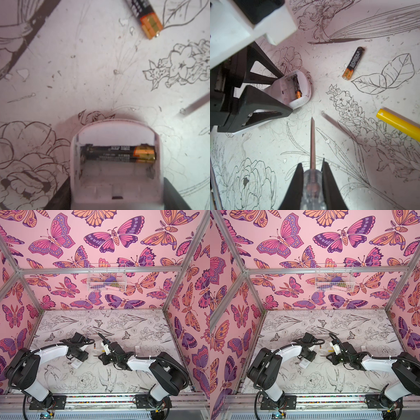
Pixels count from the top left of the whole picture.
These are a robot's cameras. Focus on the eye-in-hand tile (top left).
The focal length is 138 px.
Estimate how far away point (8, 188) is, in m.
0.10
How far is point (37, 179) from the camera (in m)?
0.10
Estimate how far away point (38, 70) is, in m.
0.09
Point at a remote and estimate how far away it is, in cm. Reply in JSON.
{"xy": [116, 201], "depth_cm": 7.9}
